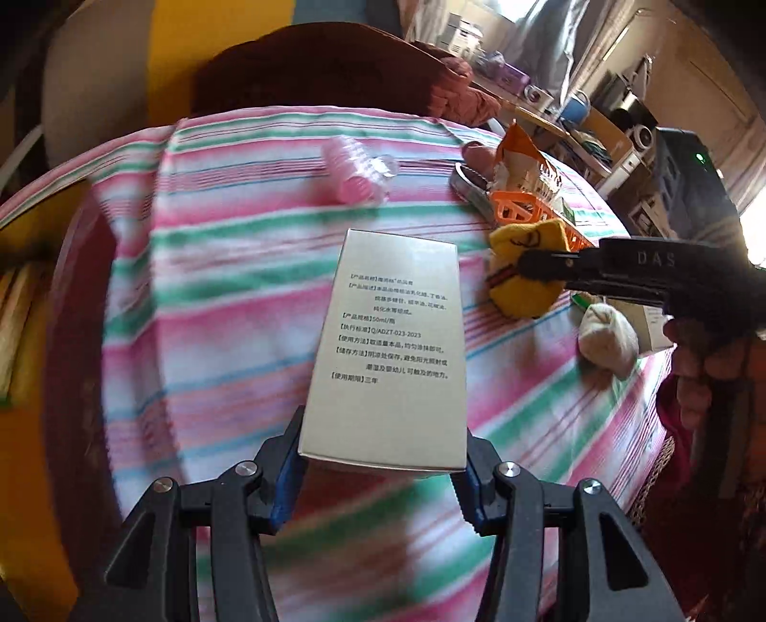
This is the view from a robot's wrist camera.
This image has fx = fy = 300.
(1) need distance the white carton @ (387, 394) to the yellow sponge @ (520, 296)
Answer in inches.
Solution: 5.7 inches
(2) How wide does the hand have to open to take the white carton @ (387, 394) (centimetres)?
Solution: 4.9 centimetres
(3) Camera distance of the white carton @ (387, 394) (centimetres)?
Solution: 8.8 centimetres
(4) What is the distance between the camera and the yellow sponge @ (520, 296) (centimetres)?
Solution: 18.6 centimetres
